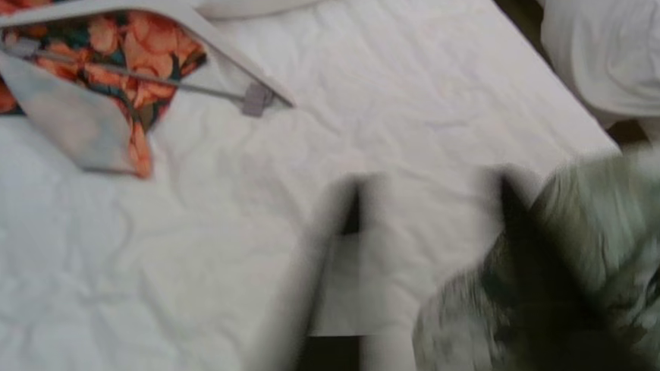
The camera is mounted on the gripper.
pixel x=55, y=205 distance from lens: 616 mm.
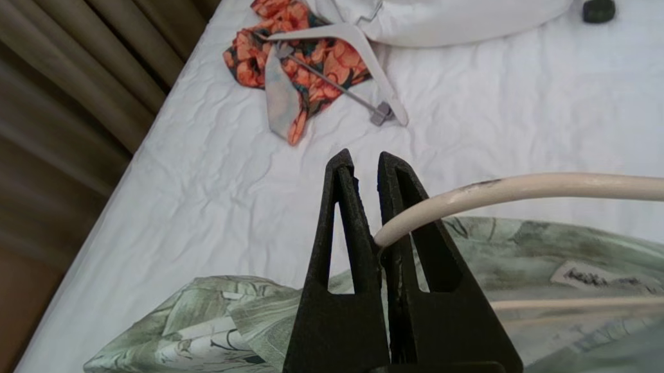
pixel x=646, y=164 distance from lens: 638 mm.
